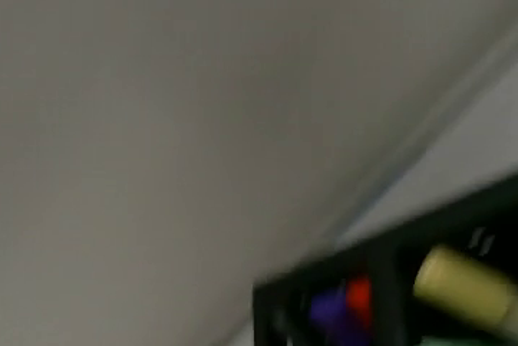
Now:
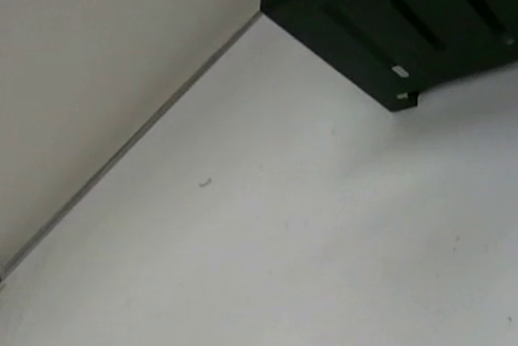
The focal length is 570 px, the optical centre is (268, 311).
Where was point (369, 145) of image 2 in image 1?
out of view
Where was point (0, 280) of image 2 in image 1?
out of view
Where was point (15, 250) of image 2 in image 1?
out of view
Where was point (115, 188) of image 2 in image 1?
out of view
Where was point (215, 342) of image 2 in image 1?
out of view
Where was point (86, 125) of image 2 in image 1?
out of view
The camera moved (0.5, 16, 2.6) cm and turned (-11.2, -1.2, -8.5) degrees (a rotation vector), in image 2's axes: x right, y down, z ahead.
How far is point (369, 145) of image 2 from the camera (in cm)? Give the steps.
Same point in image 1: out of view, so can't triangulate
Depth by eye ≈ 39.3 cm
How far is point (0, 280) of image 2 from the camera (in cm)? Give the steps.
Same point in image 1: out of view, so can't triangulate
Depth by eye ≈ 85.2 cm
